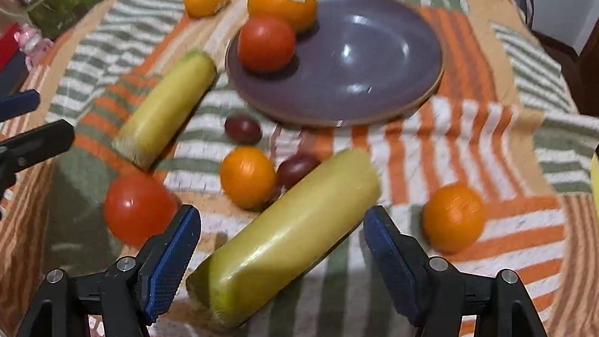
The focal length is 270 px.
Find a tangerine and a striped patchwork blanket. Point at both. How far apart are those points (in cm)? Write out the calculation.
Tangerine: at (248, 176), depth ≈ 14.1 cm
Striped patchwork blanket: at (504, 128), depth ≈ 15.7 cm
Difference in the image plane ≈ 19.6 cm
Depth difference = 15.7 − 14.1 = 1.6 cm
Straight-line distance = √(difference in the image plane² + depth difference²) = √(19.6² + 1.6²) = 19.7 cm
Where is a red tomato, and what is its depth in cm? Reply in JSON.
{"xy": [139, 207], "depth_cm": 13.0}
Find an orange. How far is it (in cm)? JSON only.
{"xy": [455, 211], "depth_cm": 11.0}
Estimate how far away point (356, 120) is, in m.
0.167
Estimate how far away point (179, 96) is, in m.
0.196
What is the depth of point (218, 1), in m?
0.311
